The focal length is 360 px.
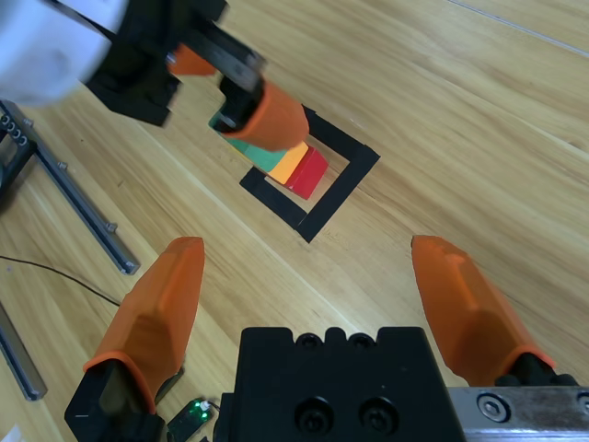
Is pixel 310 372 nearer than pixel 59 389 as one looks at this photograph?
Yes

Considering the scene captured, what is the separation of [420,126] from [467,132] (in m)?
0.039

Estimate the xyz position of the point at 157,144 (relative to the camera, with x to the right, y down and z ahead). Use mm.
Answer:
(-162, -101, 428)

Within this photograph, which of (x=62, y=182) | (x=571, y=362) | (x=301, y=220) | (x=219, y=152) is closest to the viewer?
(x=571, y=362)

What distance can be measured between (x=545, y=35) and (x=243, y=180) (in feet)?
0.961

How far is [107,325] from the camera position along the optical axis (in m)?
0.403

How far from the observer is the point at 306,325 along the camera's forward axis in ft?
1.053

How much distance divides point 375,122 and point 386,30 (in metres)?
0.097

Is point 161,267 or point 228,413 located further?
point 161,267

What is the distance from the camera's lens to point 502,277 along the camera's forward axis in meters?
0.273

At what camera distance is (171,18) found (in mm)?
154

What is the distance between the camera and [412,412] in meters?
0.065

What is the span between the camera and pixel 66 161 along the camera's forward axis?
1.582 feet

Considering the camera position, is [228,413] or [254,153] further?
[254,153]

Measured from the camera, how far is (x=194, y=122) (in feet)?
1.356

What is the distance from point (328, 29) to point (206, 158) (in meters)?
0.186

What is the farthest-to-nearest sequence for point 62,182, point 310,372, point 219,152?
point 62,182 > point 219,152 > point 310,372

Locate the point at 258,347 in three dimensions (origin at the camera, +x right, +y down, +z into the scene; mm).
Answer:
(-8, 26, 79)

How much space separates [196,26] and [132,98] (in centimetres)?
4.5

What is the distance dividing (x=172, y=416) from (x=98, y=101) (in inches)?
15.97

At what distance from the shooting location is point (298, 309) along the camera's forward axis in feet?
1.069

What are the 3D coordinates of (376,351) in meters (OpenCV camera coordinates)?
(0.018, 0.026, 0.077)

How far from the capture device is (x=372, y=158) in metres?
0.328
